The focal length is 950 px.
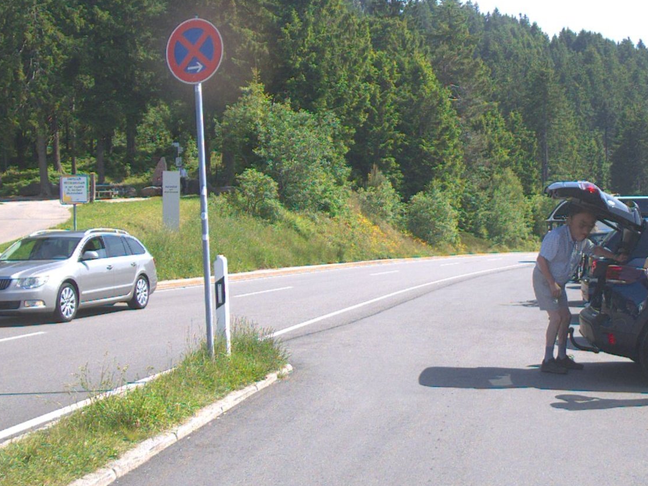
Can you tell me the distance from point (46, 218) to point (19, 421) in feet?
116

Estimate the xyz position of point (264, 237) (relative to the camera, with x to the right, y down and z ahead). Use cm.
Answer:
(-271, -26, 4381)

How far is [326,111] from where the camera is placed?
2420 inches

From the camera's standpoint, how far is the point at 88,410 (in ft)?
22.9

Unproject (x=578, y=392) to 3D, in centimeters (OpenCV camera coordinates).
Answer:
(239, 134, 882)

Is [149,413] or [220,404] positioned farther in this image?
[220,404]

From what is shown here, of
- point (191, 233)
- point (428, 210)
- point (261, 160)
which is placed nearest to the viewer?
point (191, 233)

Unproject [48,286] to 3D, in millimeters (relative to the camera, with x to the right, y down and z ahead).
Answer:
(-4435, 664, 15499)

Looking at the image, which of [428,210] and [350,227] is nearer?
[350,227]

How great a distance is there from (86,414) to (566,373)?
521cm

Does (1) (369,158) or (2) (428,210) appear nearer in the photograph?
(2) (428,210)

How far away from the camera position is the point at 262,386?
8.79 meters

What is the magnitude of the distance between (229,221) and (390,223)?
29.4m

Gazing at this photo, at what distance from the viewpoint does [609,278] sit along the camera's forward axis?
9.48 metres

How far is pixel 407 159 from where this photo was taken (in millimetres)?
78932

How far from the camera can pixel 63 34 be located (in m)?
64.7

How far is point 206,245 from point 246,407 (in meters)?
28.2

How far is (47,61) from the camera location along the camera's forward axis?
6212 centimetres

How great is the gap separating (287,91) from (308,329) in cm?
4774

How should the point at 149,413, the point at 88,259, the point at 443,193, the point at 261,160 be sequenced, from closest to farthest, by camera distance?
the point at 149,413, the point at 88,259, the point at 261,160, the point at 443,193

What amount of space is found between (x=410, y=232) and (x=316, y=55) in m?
15.9

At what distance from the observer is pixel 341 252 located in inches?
1992

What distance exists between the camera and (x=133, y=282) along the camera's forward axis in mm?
17847
